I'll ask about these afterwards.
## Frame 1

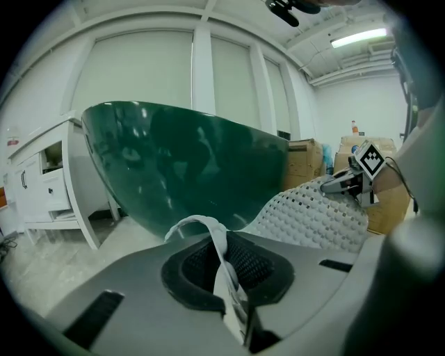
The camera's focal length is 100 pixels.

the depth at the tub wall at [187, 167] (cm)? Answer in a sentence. The depth of the tub wall at [187, 167] is 30.8 cm.
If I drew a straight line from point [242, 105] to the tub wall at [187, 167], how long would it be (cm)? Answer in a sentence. The direct distance between point [242, 105] and the tub wall at [187, 167] works out to 141.1 cm.
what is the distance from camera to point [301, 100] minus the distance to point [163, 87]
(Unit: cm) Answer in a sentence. Behind point [163, 87], at a greater camera distance, sits point [301, 100], by 71.6 cm.
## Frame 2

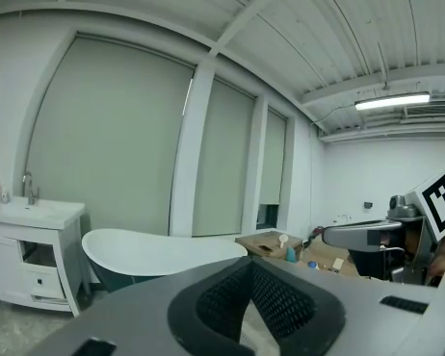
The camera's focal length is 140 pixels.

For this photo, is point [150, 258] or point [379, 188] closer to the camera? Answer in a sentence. From the camera's viewpoint, the closer of point [150, 258] and point [379, 188] is point [150, 258].
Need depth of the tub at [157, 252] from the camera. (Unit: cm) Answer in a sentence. The z-distance from the camera to the tub at [157, 252] is 120.5 cm.
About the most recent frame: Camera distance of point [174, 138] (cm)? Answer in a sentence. In camera coordinates, point [174, 138] has a depth of 154.2 cm.
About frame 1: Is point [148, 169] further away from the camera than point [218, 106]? nope
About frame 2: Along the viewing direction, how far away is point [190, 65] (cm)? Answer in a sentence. Seen from the camera, point [190, 65] lies at a depth of 157.8 cm.
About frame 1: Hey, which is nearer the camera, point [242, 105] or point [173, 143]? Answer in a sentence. Weighing point [242, 105] against point [173, 143] for camera distance, the nearer is point [173, 143].
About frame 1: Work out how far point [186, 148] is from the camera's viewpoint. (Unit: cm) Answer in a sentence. The distance from the camera to point [186, 148] is 28.9 cm.
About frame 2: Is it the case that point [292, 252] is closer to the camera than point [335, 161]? yep
